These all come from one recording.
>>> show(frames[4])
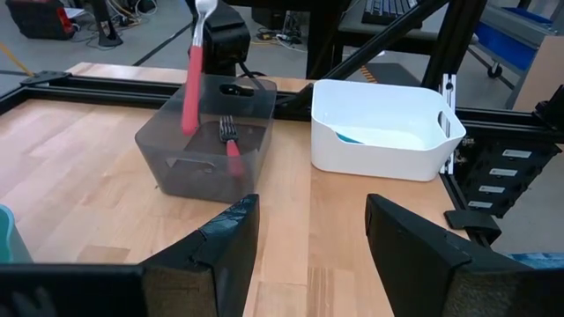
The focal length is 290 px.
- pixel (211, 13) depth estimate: 16.9 inches
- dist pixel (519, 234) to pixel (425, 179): 51.0 inches
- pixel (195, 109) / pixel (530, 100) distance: 89.3 inches
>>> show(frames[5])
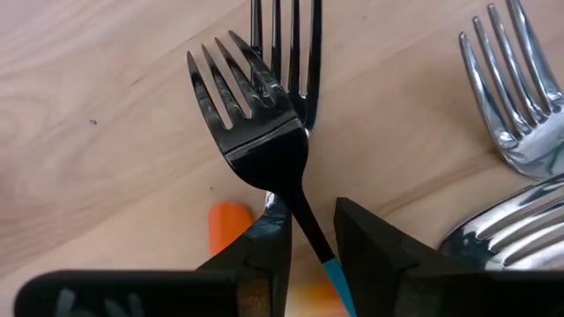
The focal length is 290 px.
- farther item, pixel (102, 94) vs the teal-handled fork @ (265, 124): pixel (102, 94)
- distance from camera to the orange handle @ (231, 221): 3.8 inches
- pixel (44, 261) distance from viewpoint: 4.4 inches
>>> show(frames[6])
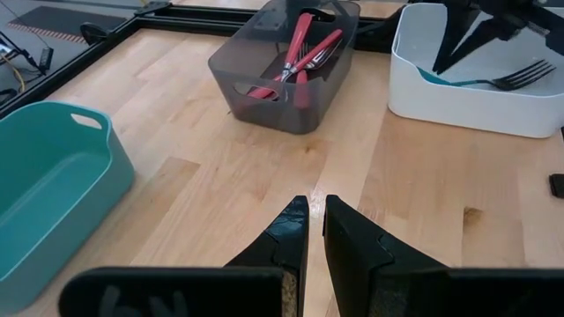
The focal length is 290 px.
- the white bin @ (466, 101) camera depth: 12.1 inches
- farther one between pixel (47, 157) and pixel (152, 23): pixel (152, 23)
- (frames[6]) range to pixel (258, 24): 16.1 inches
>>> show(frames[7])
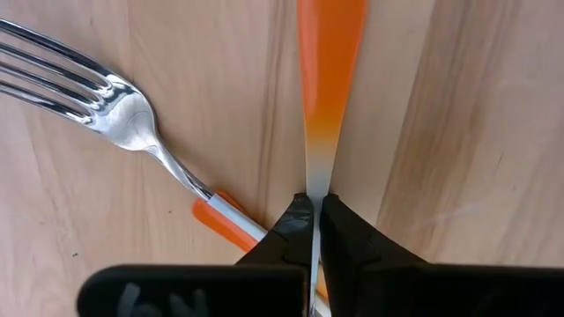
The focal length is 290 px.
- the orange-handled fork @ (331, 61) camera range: 3.2 inches
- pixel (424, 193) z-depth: 3.6 inches
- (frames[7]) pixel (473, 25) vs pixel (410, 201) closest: pixel (473, 25)
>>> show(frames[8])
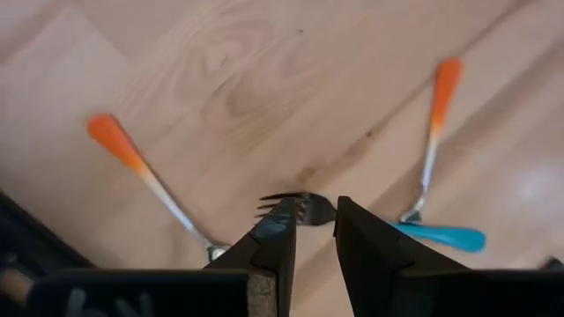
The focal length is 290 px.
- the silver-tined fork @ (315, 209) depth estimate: 8.6 inches
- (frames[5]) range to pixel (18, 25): 4.5 inches
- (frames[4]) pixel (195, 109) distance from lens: 12.9 inches
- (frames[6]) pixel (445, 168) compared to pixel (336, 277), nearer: pixel (336, 277)
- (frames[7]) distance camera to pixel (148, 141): 3.8 inches
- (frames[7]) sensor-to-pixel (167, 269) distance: 1.5 inches
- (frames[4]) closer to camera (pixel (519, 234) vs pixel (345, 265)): pixel (345, 265)
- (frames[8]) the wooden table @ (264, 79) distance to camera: 7.8 inches
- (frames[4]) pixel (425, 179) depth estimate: 15.5 inches
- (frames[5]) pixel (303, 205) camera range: 3.8 inches
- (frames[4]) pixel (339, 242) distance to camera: 12.5 inches
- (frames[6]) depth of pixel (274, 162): 13.1 inches
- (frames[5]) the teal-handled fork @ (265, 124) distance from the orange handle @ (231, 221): 1.4 inches
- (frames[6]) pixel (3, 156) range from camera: 12.3 inches
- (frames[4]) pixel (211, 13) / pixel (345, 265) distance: 15.6 inches
